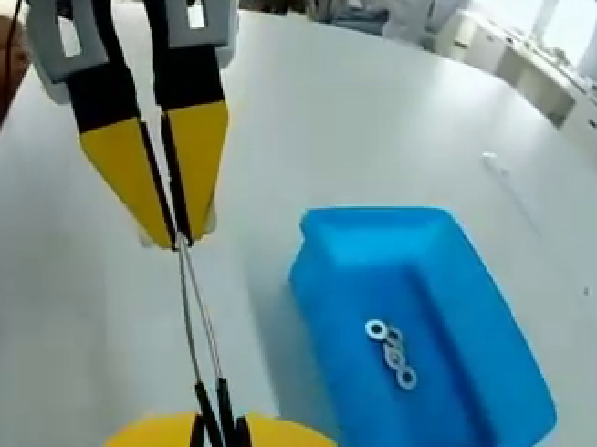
Prompt: Compute the depth difference, the surface at column 22, row 380 minus the surface at column 143, row 163.
Response: 1.0 inches.

Prompt: How far away from the viewer does the surface at column 422, row 155 sit?
Response: 16.9 inches.

Prompt: Depth of the surface at column 386, row 442 from the viewer?
Response: 5.9 inches.

Prompt: How far does the surface at column 143, row 163 sit from the surface at column 422, row 155?
Response: 14.6 inches.

